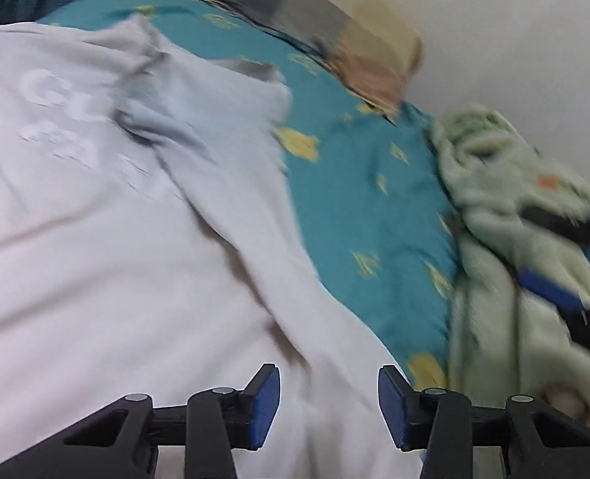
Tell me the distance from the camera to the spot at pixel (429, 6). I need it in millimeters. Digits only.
1109
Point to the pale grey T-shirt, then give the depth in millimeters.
(60, 238), 237 millimeters
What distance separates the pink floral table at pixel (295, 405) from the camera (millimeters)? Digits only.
pink floral table not visible
